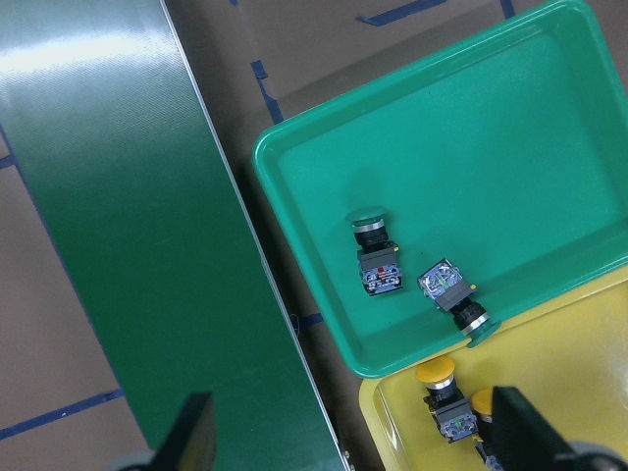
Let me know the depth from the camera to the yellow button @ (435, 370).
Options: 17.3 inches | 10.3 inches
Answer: 17.3 inches
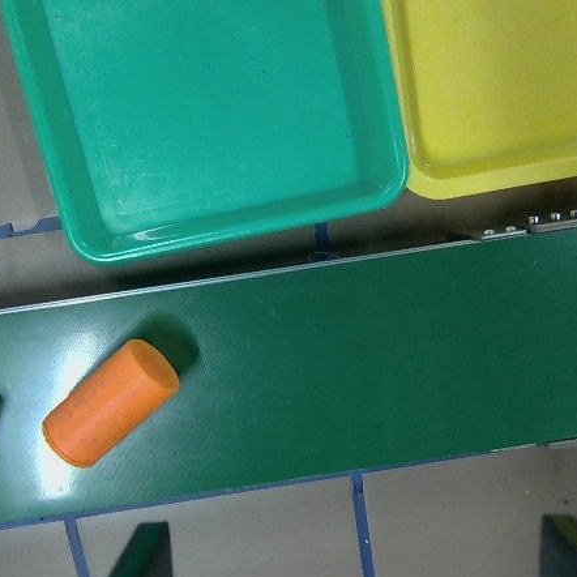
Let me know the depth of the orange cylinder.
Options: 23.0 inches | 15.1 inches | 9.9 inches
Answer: 15.1 inches
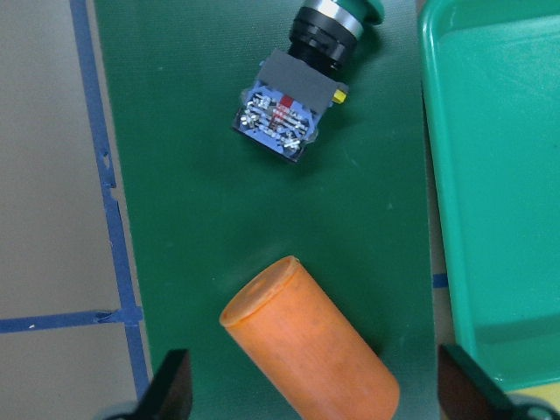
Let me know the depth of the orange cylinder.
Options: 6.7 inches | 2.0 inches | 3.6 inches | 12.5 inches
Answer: 6.7 inches
